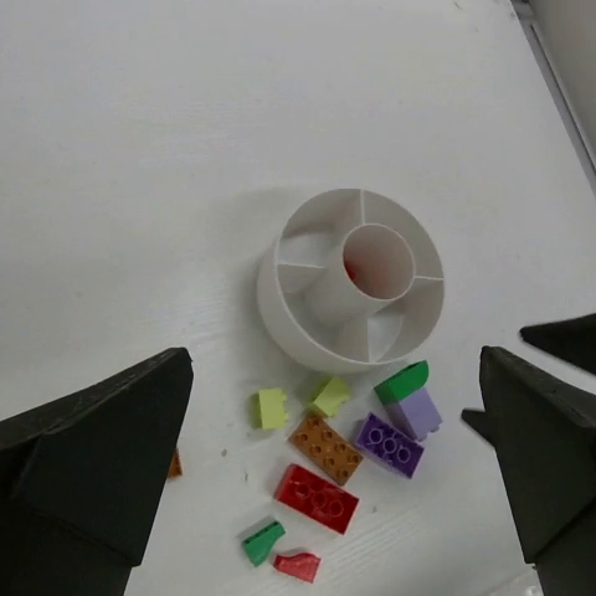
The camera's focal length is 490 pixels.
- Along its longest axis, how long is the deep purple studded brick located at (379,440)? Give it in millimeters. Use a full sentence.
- The longest side of the deep purple studded brick located at (379,440) is approximately 62 mm.
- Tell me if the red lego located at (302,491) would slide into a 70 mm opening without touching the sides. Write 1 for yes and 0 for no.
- 1
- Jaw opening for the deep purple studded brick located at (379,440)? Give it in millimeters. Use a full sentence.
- A grasp on the deep purple studded brick located at (379,440) requires a jaw opening of about 31 mm.
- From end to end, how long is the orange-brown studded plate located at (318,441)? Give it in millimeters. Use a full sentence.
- In real life, the orange-brown studded plate located at (318,441) is about 63 mm long.
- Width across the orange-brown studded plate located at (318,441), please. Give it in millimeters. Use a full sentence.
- Side to side, the width of the orange-brown studded plate located at (318,441) is about 31 mm.
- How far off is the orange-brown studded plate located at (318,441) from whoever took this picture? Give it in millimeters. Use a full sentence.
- The orange-brown studded plate located at (318,441) has a depth from the camera of 422 mm.
